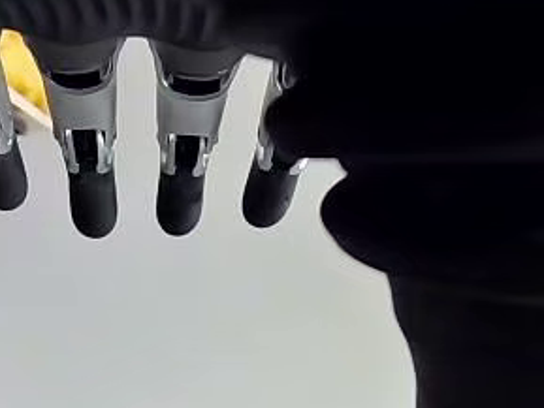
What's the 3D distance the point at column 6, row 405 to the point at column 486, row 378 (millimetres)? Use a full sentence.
Going straight from the point at column 6, row 405 to the point at column 486, row 378 covers 1818 millimeters.

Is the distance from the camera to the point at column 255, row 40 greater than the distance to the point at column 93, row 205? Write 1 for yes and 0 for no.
0

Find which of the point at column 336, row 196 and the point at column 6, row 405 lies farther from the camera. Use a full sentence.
Ranking the point at column 336, row 196 and the point at column 6, row 405 by depth, the farther comes out as the point at column 6, row 405.

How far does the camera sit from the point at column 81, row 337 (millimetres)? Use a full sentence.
The photo places the point at column 81, row 337 at a depth of 1630 millimeters.

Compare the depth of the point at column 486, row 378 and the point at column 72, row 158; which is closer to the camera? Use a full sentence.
Between the point at column 72, row 158 and the point at column 486, row 378, the nearer to the camera turns out to be the point at column 486, row 378.

